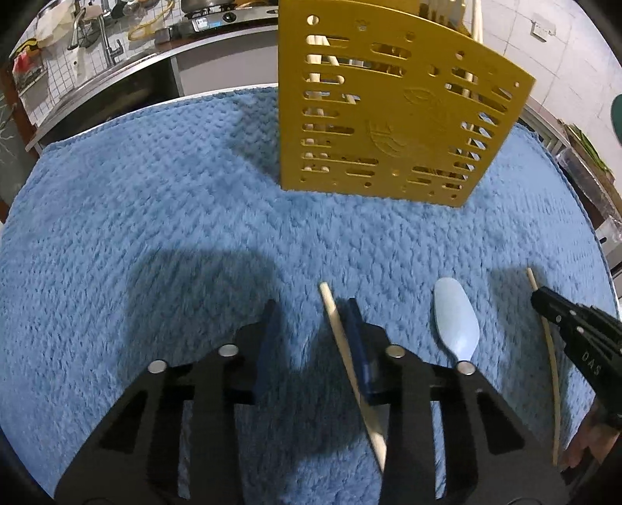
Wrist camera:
Q1. What distance is there between pixel x=382, y=407 and pixel x=351, y=373? Answer in m. Tell me briefly.
A1. roughly 0.026 m

Q2. How far is it from pixel x=256, y=441 over to pixel x=233, y=211? Answer in m. Tell me briefly.
A2. Roughly 0.139 m in a straight line.

Q3. camera to pixel x=351, y=373 distance pls
Answer in m. Answer in a sentence.
A3. Its depth is about 0.109 m.

Q4. camera to pixel x=382, y=407 distance pls
Answer in m. Tell me briefly.
A4. Approximately 0.100 m.

Q5. What is the true 3D distance from pixel x=444, y=309 to pixel x=201, y=67? Answer in m. Tell me briefly.
A5. Close to 1.008 m.

